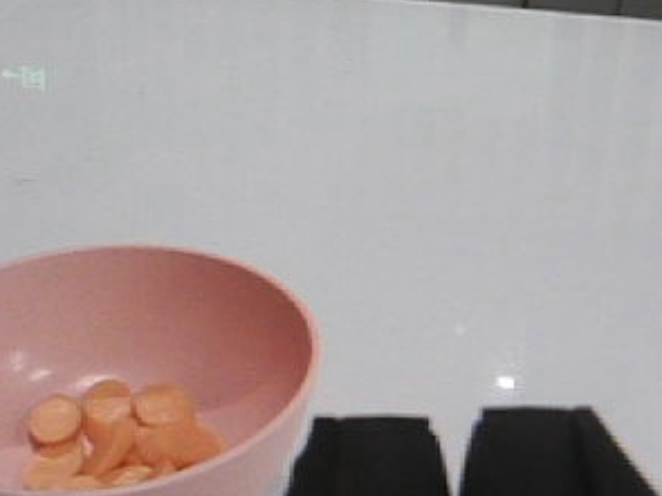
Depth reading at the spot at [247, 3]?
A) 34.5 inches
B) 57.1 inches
A

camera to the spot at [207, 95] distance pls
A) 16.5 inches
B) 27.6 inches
B

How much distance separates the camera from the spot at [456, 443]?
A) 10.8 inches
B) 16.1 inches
B

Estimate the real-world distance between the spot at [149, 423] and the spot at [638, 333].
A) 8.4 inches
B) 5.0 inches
A

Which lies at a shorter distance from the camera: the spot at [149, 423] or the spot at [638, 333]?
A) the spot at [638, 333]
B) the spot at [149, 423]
B

